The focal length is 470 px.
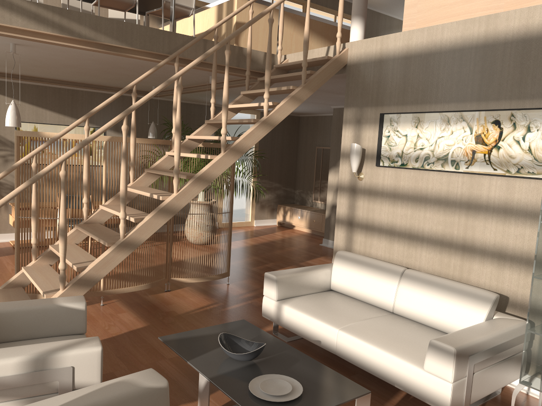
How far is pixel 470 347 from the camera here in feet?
8.74

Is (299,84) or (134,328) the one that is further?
(299,84)

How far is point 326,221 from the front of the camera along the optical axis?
26.8ft

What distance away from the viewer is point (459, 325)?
10.5 ft

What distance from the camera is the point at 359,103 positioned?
4.54 m

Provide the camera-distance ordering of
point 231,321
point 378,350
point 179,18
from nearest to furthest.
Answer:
point 378,350 → point 231,321 → point 179,18

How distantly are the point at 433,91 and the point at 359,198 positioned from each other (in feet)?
3.95

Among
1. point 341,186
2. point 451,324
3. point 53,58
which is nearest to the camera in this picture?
point 451,324

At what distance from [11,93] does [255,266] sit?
14.4 feet

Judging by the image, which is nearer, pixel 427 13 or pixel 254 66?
pixel 427 13

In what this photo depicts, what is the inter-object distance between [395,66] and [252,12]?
175 centimetres

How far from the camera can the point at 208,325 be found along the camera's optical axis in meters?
4.22

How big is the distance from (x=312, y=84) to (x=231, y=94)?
2940 millimetres

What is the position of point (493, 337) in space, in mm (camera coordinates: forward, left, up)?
(2820, -1337, -806)

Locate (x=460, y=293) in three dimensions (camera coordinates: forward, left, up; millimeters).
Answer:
(3260, -1314, -627)

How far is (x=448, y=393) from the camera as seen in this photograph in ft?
8.56

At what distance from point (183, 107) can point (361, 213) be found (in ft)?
16.6

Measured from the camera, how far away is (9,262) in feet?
19.4

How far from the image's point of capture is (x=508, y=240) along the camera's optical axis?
3429 mm

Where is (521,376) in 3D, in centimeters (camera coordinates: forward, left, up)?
(276, -148, -102)

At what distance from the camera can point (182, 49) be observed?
4.58 meters

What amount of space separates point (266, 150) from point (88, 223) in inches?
234
